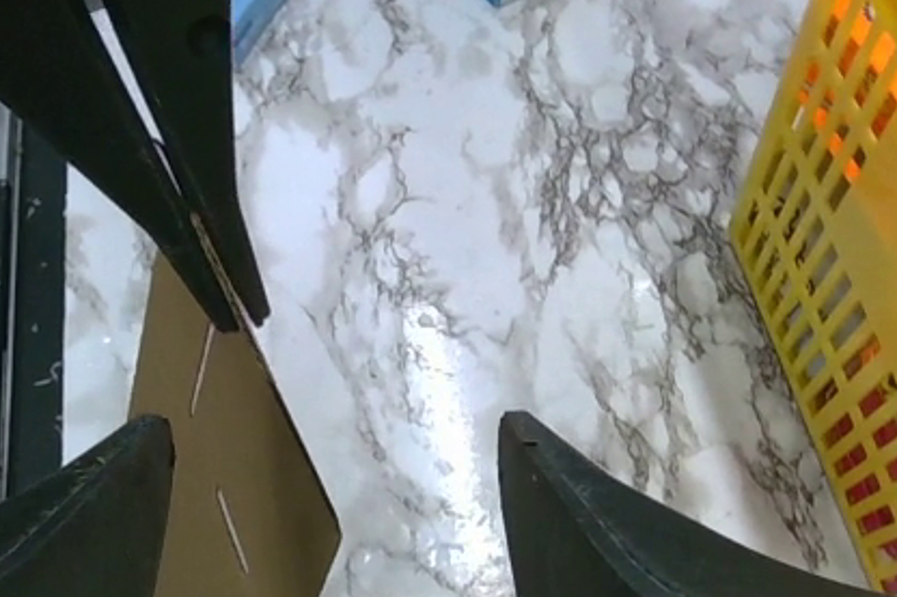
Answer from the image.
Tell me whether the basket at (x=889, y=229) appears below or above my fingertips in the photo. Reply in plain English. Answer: The basket at (x=889, y=229) appears above the fingertips in the photo.
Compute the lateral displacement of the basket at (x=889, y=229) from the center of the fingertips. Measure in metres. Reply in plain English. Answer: The left-right offset of the basket at (x=889, y=229) with respect to the end effector is 0.209 m right.
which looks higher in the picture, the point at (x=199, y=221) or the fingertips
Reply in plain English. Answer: In the picture, the point at (x=199, y=221) appears higher than the fingertips.
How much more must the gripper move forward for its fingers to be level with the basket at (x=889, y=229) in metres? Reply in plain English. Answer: The forward distance from the fingertips along the approach axis to the basket at (x=889, y=229) is 0.152 m.
